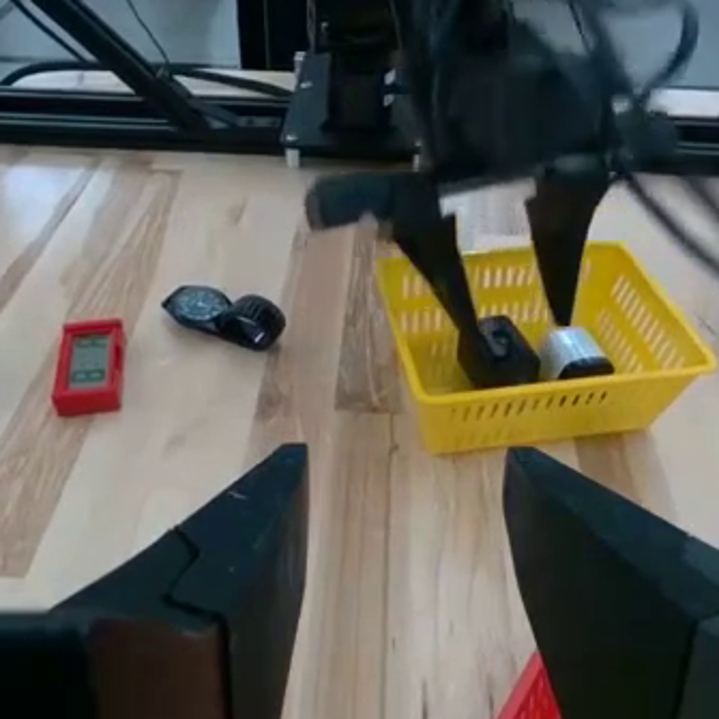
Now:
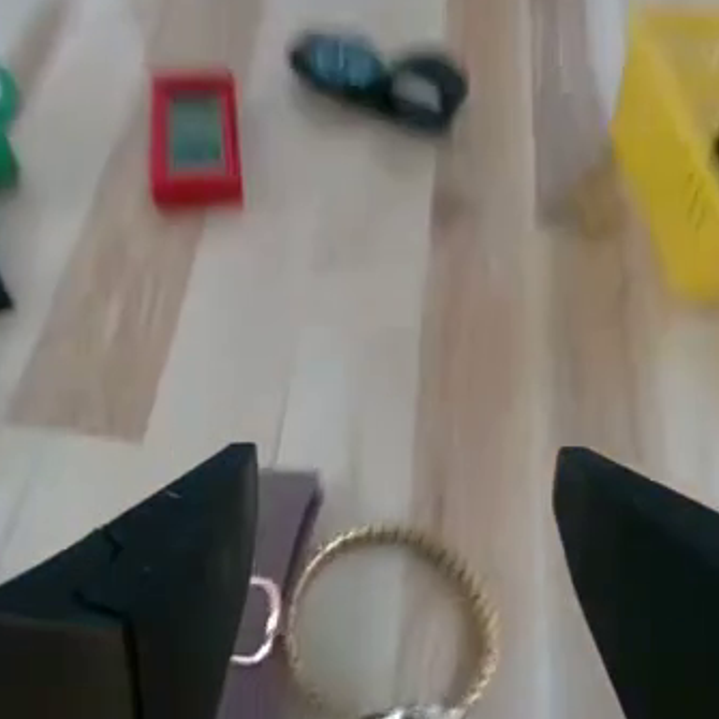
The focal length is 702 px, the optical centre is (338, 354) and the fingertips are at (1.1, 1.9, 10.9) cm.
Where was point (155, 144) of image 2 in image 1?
[59, 370]
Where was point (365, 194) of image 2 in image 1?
[211, 395]
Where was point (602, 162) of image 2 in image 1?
[389, 361]
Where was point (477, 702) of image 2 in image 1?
out of view
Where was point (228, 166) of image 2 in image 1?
[110, 381]
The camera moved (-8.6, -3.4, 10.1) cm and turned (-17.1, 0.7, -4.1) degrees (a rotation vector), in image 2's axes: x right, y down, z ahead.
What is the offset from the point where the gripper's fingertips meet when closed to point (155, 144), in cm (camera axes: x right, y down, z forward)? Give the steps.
In image 1: (59, 370)
Lens distortion: small
Without the rotation = (59, 370) rotated by (17.1, -0.7, 4.1) degrees = (44, 133)
Shift in x = 44 - 155 = -111 px
Pixels from centre = 44 - 338 = -294 px
Depth = (focal length · move right - pixels from centre · move ahead) / shift = (702 · (-8.6) - (-294) · 10.1) / (-111) = (-6037.2 - (-2969.4)) / (-111) = -3067.8 / (-111) = 27.6 cm
Right of the camera = (x - centre x) · depth / focal length = (155 - 338) · 27.6 / 702 = -7.2 cm
Down from the camera = (y - centre y) · depth / focal length = (144 - 354) · 27.6 / 702 = -8.3 cm
Offset = (right, down, depth) - fingertips = (-7.2, -8.3, 27.6) - (1.1, 1.9, 10.9) = (-8.3, -10.2, 16.7) cm
Would the fingertips close on that exact spot? no
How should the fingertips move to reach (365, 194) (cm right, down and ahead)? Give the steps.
In image 1: (211, 395)
Lens distortion: small
Without the rotation = (211, 395) rotated by (17.1, -0.7, 4.1) degrees = (203, 172)
Shift in x = 203 - 365 = -162 px
Pixels from centre = 203 - 338 = -135 px
Depth = (focal length · move right - pixels from centre · move ahead) / shift = (702 · (-8.6) - (-135) · 10.1) / (-162) = (-6037.2 - (-1363.5)) / (-162) = -4673.7 / (-162) = 28.8 cm
Right of the camera = (x - centre x) · depth / focal length = (365 - 338) · 28.8 / 702 = 1.1 cm
Down from the camera = (y - centre y) · depth / focal length = (194 - 354) · 28.8 / 702 = -6.6 cm
Offset = (right, down, depth) - fingertips = (1.1, -6.6, 28.8) - (1.1, 1.9, 10.9) = (0.0, -8.5, 17.9) cm
Would the fingertips close on that exact spot? no
